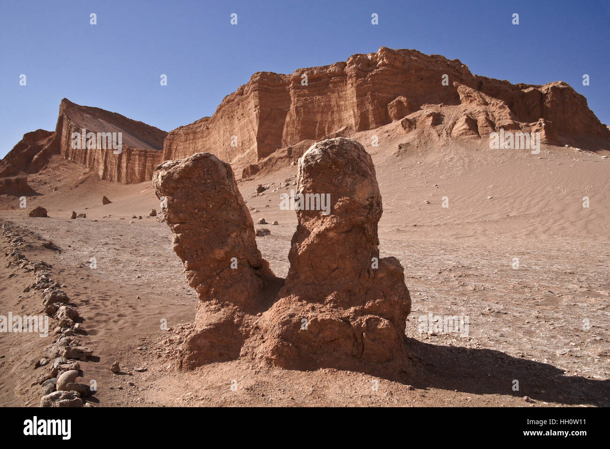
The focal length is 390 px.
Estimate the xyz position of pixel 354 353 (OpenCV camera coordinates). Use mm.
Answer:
(436, 1149, 3504)

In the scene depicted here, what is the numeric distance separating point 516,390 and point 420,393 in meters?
0.87

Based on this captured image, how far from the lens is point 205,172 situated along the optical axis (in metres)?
4.25

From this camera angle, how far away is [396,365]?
11.3 feet

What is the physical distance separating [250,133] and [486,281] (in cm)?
2901

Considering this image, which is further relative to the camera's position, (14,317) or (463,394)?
(14,317)

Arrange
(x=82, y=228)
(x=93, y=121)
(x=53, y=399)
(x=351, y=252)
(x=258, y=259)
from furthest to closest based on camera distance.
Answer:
(x=93, y=121) > (x=82, y=228) > (x=258, y=259) > (x=351, y=252) > (x=53, y=399)

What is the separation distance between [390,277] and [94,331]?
3.76 metres

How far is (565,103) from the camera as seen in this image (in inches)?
1217

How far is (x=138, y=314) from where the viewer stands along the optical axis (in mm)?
5754

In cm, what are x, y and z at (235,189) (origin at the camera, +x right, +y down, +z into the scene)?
(-78, -39, 447)

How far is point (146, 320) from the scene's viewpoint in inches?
217

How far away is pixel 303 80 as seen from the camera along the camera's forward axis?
104ft

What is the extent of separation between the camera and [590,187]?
15305 mm

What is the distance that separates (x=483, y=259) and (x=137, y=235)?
36.5 ft

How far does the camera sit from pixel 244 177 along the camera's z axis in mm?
30672

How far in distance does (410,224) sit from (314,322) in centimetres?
1112

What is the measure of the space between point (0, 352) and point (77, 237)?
9.00 meters

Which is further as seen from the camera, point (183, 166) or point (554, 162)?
point (554, 162)

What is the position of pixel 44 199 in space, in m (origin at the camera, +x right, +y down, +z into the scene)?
(-25.82, -2.44, 39.12)

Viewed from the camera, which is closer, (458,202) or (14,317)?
(14,317)

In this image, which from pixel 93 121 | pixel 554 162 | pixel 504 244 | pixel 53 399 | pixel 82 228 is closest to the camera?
pixel 53 399

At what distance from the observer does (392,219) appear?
49.8 ft
